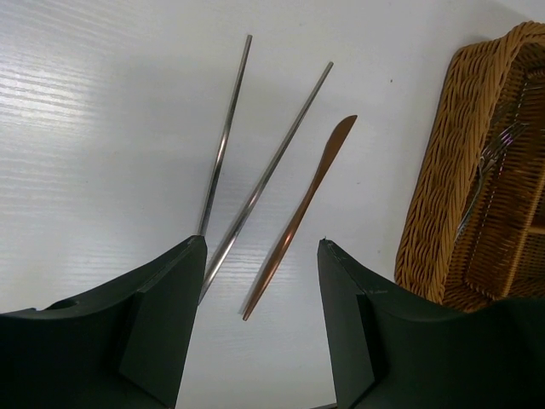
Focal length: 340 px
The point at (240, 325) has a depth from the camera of 31 cm.
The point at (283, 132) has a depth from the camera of 28 cm.
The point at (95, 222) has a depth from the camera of 23 cm.
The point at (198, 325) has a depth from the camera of 29 cm.
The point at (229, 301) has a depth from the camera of 30 cm.
